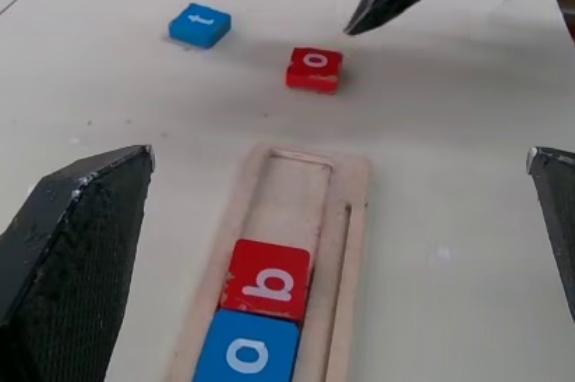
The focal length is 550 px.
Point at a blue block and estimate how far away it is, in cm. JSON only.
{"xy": [246, 360], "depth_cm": 18.0}
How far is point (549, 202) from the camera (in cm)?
8.9
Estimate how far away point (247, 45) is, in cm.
34.0
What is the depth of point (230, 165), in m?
0.257
